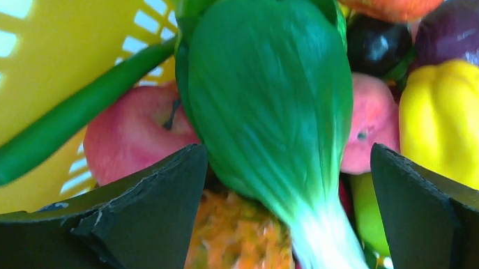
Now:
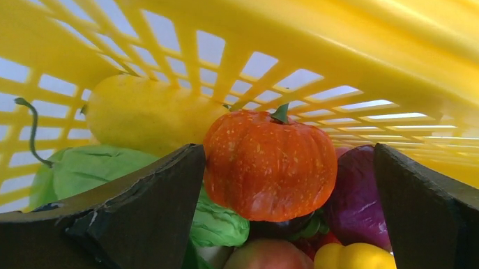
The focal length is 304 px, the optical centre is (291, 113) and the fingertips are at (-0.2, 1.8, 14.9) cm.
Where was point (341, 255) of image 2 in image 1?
[438, 75]
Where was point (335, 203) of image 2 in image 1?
[435, 31]
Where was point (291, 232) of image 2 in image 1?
[382, 71]
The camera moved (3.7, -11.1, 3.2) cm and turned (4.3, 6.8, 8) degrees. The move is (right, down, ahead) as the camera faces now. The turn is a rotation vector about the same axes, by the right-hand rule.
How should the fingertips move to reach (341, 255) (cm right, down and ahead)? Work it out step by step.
Same point in image 1: (438, 75)
Lens distortion: small
Corrected for the turn = (438, 75) rotated by (-4.3, -6.8, -8) degrees = (390, 83)
Shift in y = 83 - 255 = -172 px
Pixels from centre = 83 - 113 = -30 px
Depth = (focal length * move down - pixels from centre * move ahead) / shift = (304 * (-11.1) - (-30) * 3.2) / (-172) = (-3374.4 - (-96)) / (-172) = -3278.4 / (-172) = 19.1 cm
Right of the camera = (x - centre x) * depth / focal length = (341 - 291) * 19.1 / 304 = 3.1 cm
Down from the camera = (y - centre y) * depth / focal length = (255 - 113) * 19.1 / 304 = 8.9 cm
From the fingertips = (right, down, depth) - fingertips = (3.1, 8.9, 19.1) - (-0.2, 1.8, 14.9) = (3.3, 7.1, 4.2) cm
Between the fingers? no
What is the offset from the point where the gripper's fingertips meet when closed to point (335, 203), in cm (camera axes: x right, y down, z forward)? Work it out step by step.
Same point in image 1: (435, 31)
Lens distortion: small
Corrected for the turn = (435, 31) rotated by (-4.3, -6.8, -8) degrees = (381, 43)
Shift in y = 43 - 203 = -160 px
Pixels from centre = 43 - 113 = -70 px
Depth = (focal length * move down - pixels from centre * move ahead) / shift = (304 * (-11.1) - (-70) * 3.2) / (-160) = (-3374.4 - (-224)) / (-160) = -3150.4 / (-160) = 19.7 cm
Right of the camera = (x - centre x) * depth / focal length = (335 - 291) * 19.7 / 304 = 2.9 cm
Down from the camera = (y - centre y) * depth / focal length = (203 - 113) * 19.7 / 304 = 5.8 cm
From the fingertips = (right, down, depth) - fingertips = (2.9, 5.8, 19.7) - (-0.2, 1.8, 14.9) = (3.1, 4.0, 4.8) cm
Between the fingers? no
